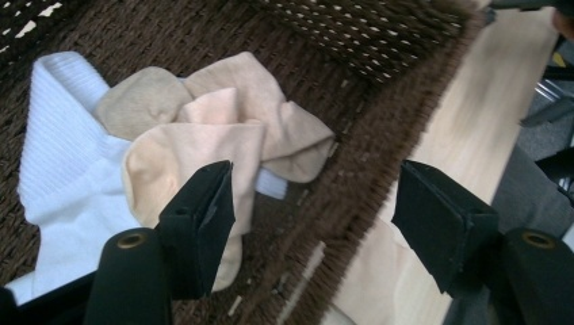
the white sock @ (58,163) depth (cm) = 19.1
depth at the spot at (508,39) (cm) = 32.6
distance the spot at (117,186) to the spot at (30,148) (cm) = 5.5
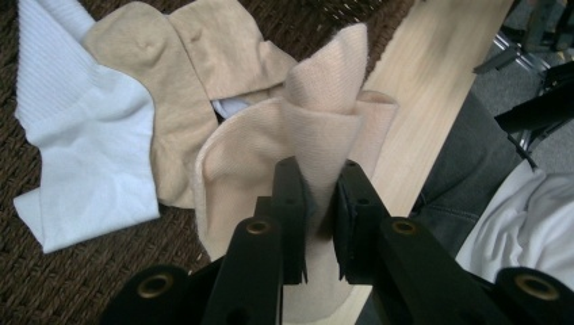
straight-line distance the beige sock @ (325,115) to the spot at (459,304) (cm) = 5.6
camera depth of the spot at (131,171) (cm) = 22.5
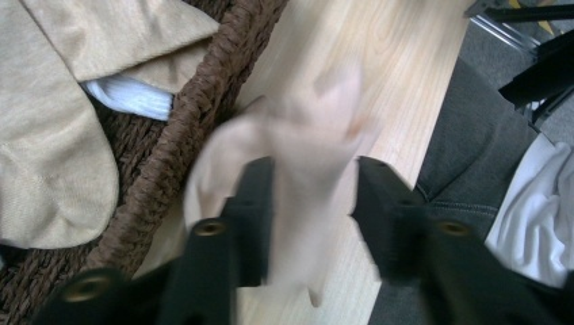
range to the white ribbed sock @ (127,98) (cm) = 17.1
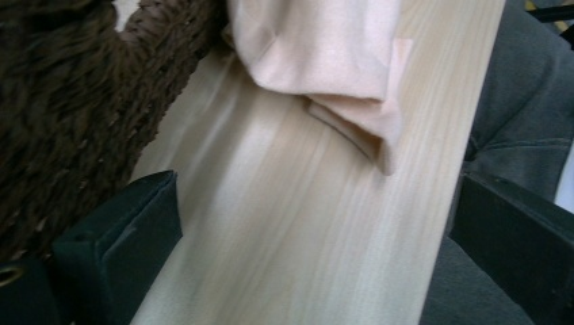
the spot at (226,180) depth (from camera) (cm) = 14.0
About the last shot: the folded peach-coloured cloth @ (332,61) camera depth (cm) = 13.0
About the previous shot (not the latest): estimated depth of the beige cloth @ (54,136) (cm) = 15.8
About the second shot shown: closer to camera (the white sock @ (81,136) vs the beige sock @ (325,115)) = beige sock
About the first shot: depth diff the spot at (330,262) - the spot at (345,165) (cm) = -6.0
